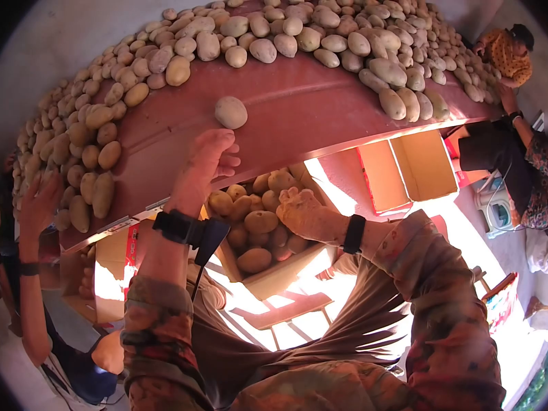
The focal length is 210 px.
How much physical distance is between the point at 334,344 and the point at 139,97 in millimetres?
673

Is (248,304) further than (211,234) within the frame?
Yes

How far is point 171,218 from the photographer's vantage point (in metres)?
0.228

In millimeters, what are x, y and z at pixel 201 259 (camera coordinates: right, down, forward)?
(-96, 71, 260)

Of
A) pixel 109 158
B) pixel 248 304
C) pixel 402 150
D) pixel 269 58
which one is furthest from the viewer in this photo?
pixel 402 150

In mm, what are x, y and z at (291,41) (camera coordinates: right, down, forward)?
(36, -376, 371)

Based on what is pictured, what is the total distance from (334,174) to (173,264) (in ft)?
2.219

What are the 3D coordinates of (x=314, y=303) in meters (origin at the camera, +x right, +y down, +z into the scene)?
(0.143, 0.353, 0.693)

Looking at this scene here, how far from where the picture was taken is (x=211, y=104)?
0.392 metres

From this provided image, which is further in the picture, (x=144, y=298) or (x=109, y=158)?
(x=109, y=158)

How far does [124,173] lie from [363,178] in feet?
2.572

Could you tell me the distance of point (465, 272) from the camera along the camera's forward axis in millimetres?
169

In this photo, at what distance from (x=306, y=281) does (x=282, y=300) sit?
108 mm

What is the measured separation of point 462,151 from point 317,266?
804 mm

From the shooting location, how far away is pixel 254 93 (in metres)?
0.400

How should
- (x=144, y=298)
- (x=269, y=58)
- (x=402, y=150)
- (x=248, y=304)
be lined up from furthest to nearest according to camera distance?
(x=402, y=150) → (x=248, y=304) → (x=269, y=58) → (x=144, y=298)

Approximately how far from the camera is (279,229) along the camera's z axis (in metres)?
0.536

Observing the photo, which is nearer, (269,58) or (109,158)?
(109,158)

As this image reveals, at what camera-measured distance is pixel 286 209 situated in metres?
0.383

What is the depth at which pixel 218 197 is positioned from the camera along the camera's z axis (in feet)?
1.655

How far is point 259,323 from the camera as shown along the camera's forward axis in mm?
652

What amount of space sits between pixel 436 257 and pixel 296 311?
1.913 ft

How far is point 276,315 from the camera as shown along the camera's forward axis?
667 millimetres
